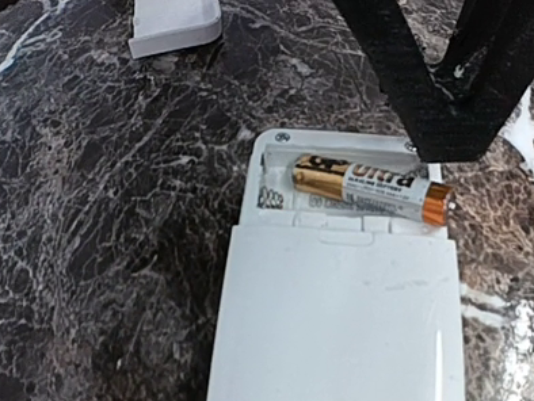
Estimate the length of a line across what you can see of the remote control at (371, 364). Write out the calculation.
True size ≈ 5.4 cm
Edge pixels: (211, 359), (463, 368)
Apparent size = √((463 − 211)² + (368 − 359)²) = 252 px
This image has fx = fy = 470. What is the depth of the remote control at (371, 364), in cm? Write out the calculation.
Depth = focal length × true size / apparent size = 470 × 5.4 / 252 = 10.1 cm
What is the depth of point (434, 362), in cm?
9.6
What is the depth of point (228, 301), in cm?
10.1
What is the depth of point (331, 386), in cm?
9.3
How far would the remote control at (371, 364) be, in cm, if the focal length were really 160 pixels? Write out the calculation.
Depth = focal length × true size / apparent size = 160 × 5.4 / 252 = 3.4 cm
